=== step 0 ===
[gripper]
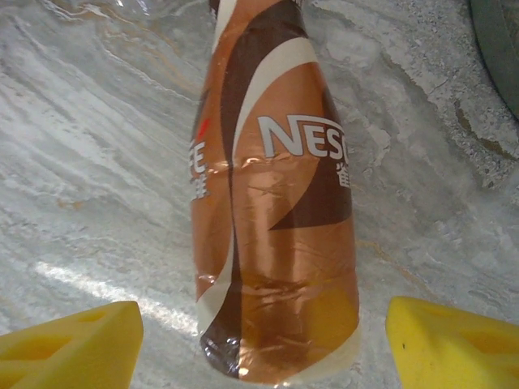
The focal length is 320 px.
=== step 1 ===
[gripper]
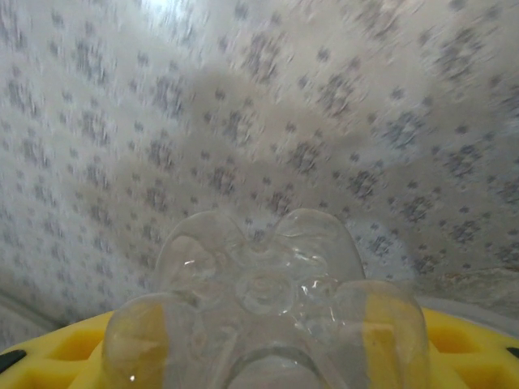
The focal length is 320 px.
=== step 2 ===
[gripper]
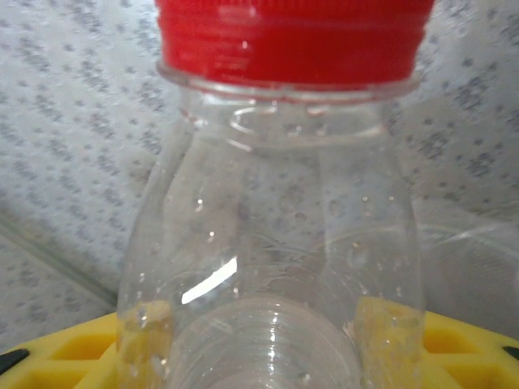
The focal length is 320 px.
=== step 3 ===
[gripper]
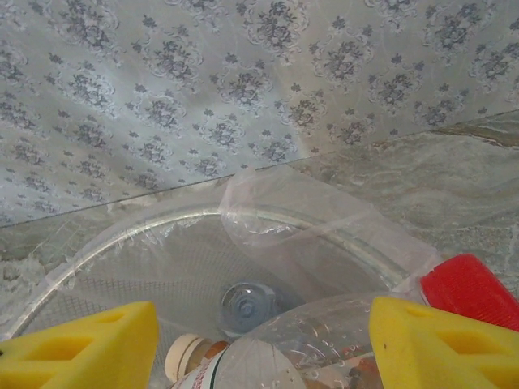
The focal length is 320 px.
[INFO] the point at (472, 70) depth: 369 millimetres.
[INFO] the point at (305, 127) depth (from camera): 441 millimetres.
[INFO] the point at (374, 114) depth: 427 millimetres.
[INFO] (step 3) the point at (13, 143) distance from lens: 446 millimetres.
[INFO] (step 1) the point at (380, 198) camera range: 420 millimetres.
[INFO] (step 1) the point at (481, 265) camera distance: 486 millimetres.
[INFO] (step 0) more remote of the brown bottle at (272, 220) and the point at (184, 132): The point at (184, 132).
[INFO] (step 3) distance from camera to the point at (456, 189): 407 millimetres.
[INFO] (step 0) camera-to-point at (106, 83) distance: 146 millimetres.
